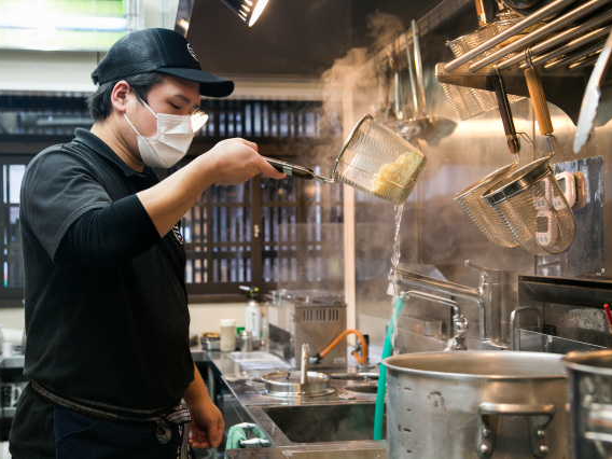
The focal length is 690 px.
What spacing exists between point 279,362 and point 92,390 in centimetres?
216

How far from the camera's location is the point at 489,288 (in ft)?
7.55

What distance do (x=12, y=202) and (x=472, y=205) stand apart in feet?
13.7

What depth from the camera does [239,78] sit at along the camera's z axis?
406 cm

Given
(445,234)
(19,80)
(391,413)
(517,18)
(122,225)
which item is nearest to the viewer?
(391,413)

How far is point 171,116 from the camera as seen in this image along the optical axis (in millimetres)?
1694

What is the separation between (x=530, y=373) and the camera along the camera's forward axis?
1.09 m

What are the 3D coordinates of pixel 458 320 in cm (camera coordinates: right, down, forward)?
(51, 30, 232)

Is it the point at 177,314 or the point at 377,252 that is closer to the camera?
the point at 177,314

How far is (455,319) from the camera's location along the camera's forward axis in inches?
92.2

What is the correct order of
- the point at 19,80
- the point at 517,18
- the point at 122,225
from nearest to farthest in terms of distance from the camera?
the point at 122,225 → the point at 517,18 → the point at 19,80

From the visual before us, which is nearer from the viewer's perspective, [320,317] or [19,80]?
[320,317]

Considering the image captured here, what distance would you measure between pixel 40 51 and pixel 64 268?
3333 millimetres

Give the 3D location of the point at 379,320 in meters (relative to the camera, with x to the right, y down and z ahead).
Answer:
(0.42, 0.51, 3.90)

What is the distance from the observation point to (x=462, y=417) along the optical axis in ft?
2.86

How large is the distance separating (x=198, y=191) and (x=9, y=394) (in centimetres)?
342

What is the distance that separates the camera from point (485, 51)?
1405 millimetres

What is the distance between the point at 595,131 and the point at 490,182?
16.5 inches

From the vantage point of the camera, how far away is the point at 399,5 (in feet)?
10.7

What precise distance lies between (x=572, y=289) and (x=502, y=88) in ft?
1.65

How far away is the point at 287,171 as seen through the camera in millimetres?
1671

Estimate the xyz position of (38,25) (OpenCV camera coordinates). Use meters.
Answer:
(-1.63, -1.24, 4.19)
